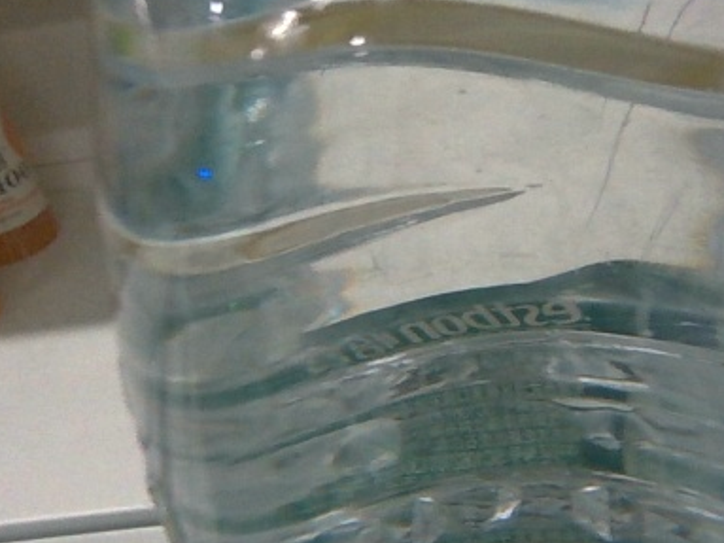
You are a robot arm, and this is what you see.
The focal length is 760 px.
20 cm: is pixel (36, 528) farther than that from the camera?
=> yes
Could you estimate how far pixel (65, 390) is from the camera? Roughly is fine.
=> 41 cm
I'd like the distance from the camera to pixel (116, 517). Roughly is fine.
=> 33 cm
Does the camera see pixel (17, 525) at a greater distance than pixel (14, 288)?
=> no
